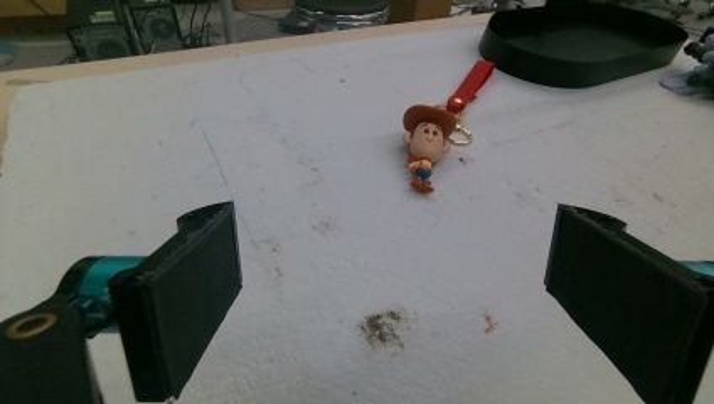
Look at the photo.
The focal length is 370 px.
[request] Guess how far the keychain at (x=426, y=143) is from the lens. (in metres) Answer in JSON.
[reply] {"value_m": 0.263}
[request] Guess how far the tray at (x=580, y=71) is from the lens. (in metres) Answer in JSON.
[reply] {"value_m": 0.379}
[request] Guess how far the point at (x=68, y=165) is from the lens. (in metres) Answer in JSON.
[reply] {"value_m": 0.251}
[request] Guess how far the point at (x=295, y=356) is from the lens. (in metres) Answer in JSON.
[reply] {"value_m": 0.169}
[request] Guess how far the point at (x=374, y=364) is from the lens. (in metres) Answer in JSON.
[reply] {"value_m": 0.168}
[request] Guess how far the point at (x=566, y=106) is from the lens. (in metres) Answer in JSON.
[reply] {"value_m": 0.363}
